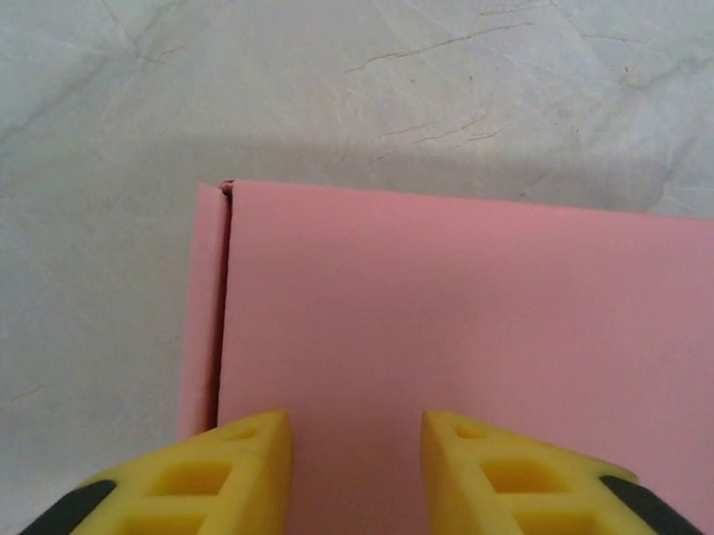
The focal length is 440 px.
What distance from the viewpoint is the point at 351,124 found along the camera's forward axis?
0.146 metres

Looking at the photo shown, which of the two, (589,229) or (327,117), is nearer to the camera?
(589,229)

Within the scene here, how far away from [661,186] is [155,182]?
178 millimetres

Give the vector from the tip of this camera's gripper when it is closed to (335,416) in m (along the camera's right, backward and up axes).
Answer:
(-0.004, 0.001, 0.004)

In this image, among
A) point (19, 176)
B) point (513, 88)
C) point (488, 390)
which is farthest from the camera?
point (513, 88)

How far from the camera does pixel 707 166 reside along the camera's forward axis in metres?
0.165

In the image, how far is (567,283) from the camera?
0.107 metres

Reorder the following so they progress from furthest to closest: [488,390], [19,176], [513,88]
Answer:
[513,88]
[19,176]
[488,390]

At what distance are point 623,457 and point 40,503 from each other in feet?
0.513

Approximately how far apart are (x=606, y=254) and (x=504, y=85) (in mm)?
78

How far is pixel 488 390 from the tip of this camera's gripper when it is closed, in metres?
0.032

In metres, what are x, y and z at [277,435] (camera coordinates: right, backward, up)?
(-0.013, -0.080, -0.031)

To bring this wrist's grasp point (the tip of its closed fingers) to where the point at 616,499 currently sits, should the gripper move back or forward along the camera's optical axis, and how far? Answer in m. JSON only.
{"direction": "back", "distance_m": 0.035}

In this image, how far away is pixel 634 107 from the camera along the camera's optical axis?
16.3 centimetres

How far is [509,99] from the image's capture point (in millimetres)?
156

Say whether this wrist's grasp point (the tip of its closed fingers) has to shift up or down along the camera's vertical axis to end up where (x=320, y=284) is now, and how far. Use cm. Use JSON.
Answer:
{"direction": "up", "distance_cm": 3.2}

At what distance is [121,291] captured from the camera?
0.131 meters

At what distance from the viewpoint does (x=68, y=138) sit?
0.133m

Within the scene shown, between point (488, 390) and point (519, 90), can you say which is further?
point (519, 90)

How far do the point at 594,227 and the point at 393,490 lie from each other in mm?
81

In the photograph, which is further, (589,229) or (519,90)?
(519,90)

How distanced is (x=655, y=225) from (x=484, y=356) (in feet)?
0.194

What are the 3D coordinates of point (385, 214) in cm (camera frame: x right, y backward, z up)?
(0.8, -9.7, 1.2)

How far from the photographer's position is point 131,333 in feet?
0.428

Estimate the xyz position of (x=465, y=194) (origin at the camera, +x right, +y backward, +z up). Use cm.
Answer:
(3.9, -15.0, 2.5)

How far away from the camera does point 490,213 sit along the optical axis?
0.103m

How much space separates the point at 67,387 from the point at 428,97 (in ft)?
0.481
